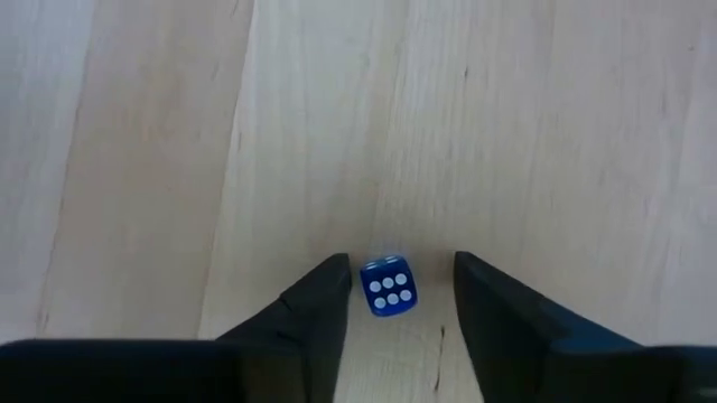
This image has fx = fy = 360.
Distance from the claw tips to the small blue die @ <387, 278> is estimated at 1.1 cm.
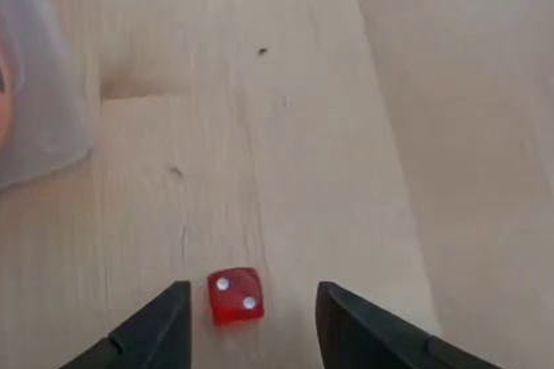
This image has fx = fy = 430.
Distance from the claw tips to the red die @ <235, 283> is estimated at 1.0 cm.
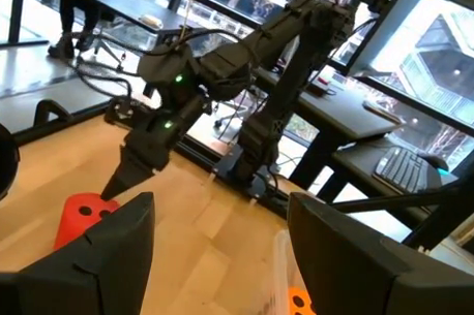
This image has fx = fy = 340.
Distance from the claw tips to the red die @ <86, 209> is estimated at 40.8 cm.
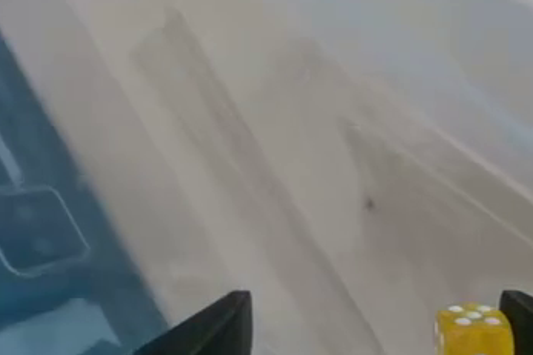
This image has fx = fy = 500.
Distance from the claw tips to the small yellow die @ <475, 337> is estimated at 2.0 cm.
